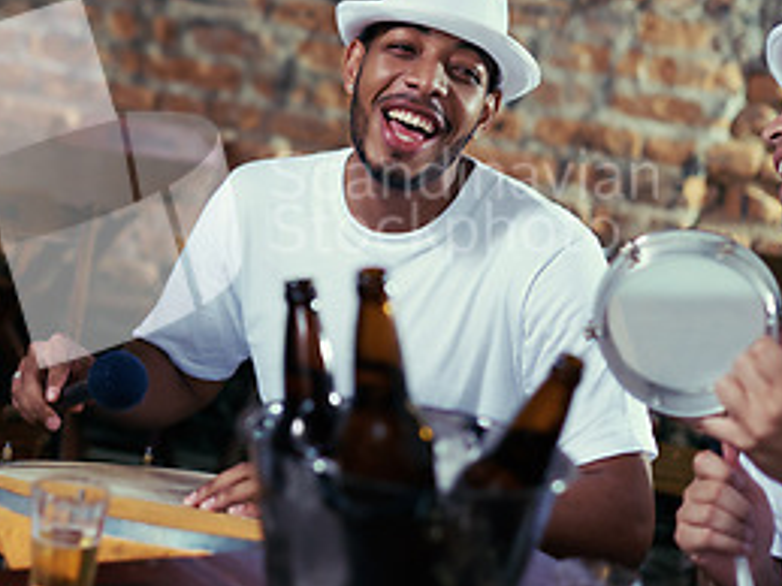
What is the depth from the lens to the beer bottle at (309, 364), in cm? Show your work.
Edges: (305, 278), (294, 449)
Physical size across the line of sight ~ 15.2 cm
Size in pixels = sqrt((305 - 294)**2 + (449 - 278)**2) = 171 px
Focal length ~ 1550 px
Depth = focal length * physical size / size in pixels = 1550 * 15.2 / 171 = 137.8 cm
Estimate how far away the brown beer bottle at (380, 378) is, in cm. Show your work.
Edges: (383, 269), (383, 485)
Physical size across the line of sight ~ 18.0 cm
Size in pixels = 485 - 269 = 216 px
Depth = focal length * physical size / size in pixels = 1550 * 18.0 / 216 = 129.2 cm
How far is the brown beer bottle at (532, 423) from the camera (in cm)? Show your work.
Edges: (580, 359), (470, 490)
Physical size across the line of sight ~ 13.5 cm
Size in pixels = sqrt((580 - 470)**2 + (490 - 359)**2) = 171 px
Depth = focal length * physical size / size in pixels = 1550 * 13.5 / 171 = 122.4 cm
